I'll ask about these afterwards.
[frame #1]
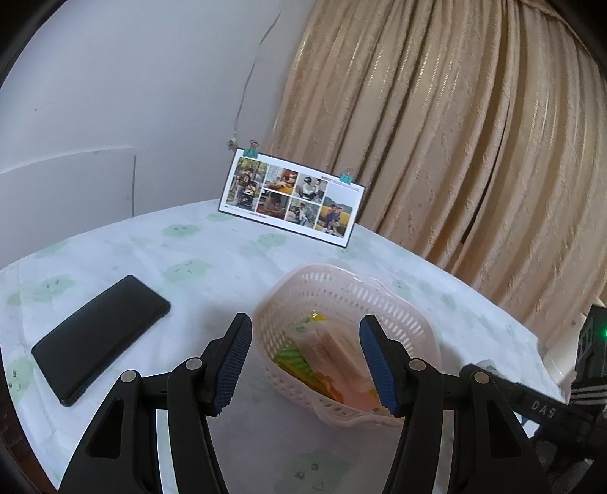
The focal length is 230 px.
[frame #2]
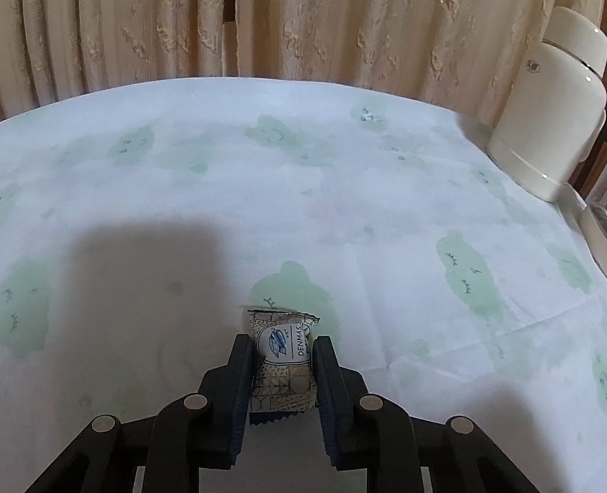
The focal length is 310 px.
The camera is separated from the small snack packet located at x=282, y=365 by 10.6 cm.
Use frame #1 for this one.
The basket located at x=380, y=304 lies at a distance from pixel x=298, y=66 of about 120.6 cm.
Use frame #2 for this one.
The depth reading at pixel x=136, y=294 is 13.3 cm.
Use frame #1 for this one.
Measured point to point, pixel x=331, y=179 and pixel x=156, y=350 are 43.7 cm apart.
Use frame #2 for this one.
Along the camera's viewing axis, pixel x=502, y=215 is 23.8 cm out.
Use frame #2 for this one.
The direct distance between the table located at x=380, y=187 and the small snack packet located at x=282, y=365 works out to 16.2 cm.
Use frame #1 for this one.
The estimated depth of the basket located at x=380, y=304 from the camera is 25.6 cm.
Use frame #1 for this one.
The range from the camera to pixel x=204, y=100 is 71.0 cm.
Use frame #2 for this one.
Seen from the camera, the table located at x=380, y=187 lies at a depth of 22.4 cm.
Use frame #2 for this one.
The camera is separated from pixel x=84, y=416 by 8.8 cm.
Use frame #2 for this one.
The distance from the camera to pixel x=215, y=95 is 26.9 cm.
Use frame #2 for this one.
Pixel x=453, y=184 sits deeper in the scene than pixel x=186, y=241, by 9.0 cm.
